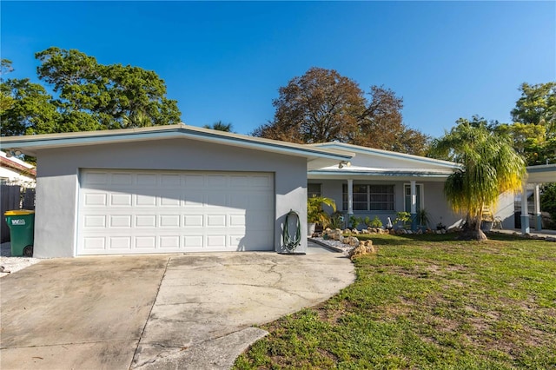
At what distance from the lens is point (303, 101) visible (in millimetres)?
27859

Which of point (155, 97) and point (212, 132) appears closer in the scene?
point (212, 132)

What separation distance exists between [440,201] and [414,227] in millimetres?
2554

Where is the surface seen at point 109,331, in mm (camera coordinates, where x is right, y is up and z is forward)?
(-1829, -1593, 3588)

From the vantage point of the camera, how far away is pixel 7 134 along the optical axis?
21766 mm

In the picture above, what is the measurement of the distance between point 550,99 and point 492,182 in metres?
25.6

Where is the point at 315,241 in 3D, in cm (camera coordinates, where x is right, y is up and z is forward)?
(127, -188, 1105)

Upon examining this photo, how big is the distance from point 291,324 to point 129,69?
28186mm

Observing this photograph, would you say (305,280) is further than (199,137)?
No

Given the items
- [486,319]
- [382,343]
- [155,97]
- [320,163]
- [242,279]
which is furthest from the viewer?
[155,97]

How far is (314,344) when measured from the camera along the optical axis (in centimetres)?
328

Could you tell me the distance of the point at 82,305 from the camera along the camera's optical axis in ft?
14.5

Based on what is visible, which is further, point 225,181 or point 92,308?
point 225,181

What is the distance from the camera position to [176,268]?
6.53 m

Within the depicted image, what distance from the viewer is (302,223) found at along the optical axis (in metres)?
8.66

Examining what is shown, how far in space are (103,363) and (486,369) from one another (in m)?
3.32

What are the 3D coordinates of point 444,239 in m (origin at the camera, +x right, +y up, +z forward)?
(6.16, -2.01, 12.21)

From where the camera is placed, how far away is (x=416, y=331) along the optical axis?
3.62m

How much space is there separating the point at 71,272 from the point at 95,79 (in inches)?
950

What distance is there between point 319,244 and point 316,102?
19478 mm

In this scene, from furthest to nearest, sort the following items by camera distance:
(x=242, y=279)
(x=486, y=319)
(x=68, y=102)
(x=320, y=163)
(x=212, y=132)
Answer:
1. (x=68, y=102)
2. (x=320, y=163)
3. (x=212, y=132)
4. (x=242, y=279)
5. (x=486, y=319)

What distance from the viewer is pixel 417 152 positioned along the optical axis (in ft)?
97.7

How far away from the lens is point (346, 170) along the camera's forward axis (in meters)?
14.0
